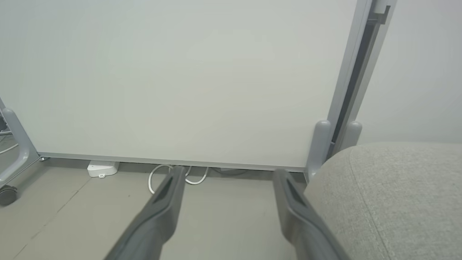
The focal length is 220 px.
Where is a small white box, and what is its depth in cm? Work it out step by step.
Location: (101, 168)
Edges: (87, 168), (117, 170)
Size in pixels = √((117 − 87)² + (170 − 168)²) = 30 px
Actual size ≈ 10.0 cm
Depth = focal length × actual size / size in pixels = 220 × 10.0 / 30 = 73.3 cm
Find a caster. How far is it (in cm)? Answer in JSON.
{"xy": [4, 197], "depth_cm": 64.9}
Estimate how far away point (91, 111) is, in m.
0.639
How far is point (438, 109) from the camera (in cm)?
53.2
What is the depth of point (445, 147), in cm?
28.9
